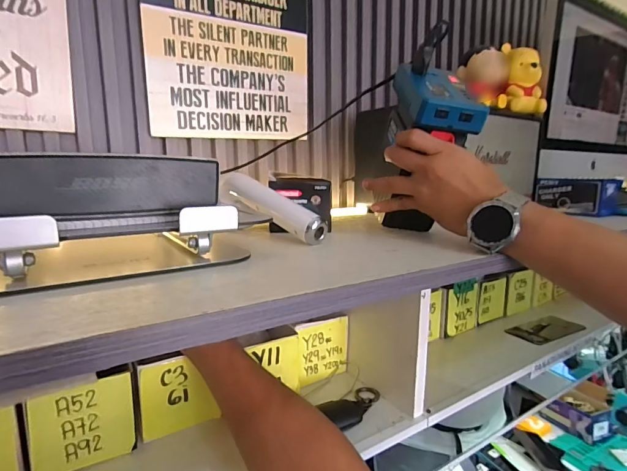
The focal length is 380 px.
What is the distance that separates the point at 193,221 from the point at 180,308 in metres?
0.095

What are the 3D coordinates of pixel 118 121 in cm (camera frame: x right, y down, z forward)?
(-28.9, -16.8, 56.8)

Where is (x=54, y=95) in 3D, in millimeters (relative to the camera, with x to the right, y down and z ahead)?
(-340, -183, 503)

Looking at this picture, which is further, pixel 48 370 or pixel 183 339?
pixel 183 339

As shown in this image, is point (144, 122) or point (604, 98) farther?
point (604, 98)

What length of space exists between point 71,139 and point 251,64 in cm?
29.7

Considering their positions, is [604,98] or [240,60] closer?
[240,60]

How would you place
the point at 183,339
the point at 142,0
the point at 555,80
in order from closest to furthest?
the point at 183,339 < the point at 142,0 < the point at 555,80

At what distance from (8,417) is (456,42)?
40.75 inches

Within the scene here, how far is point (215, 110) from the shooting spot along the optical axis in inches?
24.50

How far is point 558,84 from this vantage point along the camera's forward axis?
767 mm

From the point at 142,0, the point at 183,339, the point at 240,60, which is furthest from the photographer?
the point at 240,60

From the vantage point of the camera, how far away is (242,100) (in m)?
0.642

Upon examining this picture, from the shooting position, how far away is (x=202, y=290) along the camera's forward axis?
0.271 m

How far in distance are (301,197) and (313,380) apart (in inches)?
10.30

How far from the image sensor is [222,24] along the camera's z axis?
598mm

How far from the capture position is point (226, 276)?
303 millimetres

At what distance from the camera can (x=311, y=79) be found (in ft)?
2.364

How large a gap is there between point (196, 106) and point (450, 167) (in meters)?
0.404

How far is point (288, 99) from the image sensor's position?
26.86 inches

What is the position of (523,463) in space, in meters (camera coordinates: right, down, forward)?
(0.592, 0.642, 1.080)

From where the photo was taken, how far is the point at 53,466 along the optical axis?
14.98 inches

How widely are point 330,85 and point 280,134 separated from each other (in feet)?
0.510
